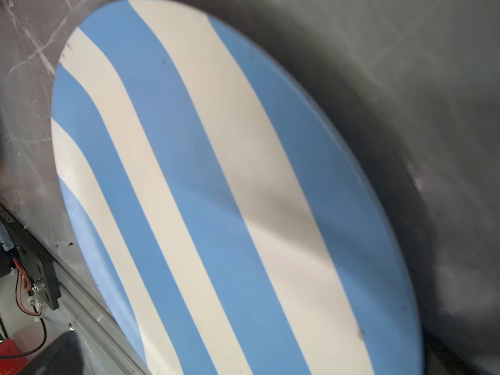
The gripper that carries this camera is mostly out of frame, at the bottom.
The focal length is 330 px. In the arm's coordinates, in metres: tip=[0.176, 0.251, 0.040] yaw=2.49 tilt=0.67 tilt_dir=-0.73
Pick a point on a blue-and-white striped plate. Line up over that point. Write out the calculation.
Blue-and-white striped plate: at (234, 235)
Going straight down, the gripper lands at: (294, 295)
Error right in the picture ≈ -0.026 m
Error up in the picture ≈ 0.011 m
Picture right, in the arm's axes = (cos(yaw), sin(yaw)) = (cos(2.49), sin(2.49)) = (-0.795, 0.606)
Picture up, in the arm's axes = (-sin(yaw), cos(yaw)) = (-0.606, -0.795)
Move = error right × picture right + error up × picture up = -0.026 × (-0.795, 0.606) + 0.011 × (-0.606, -0.795) = (0.014, -0.025) m
Goal = tip + move = (0.176, 0.251) + (0.014, -0.025) = (0.190, 0.226) m
Length of the move = √(0.014² + (-0.025)²) = 0.029 m
Lined up before moving (within 0.02 m)? 0.029 ≥ 0.02, so no
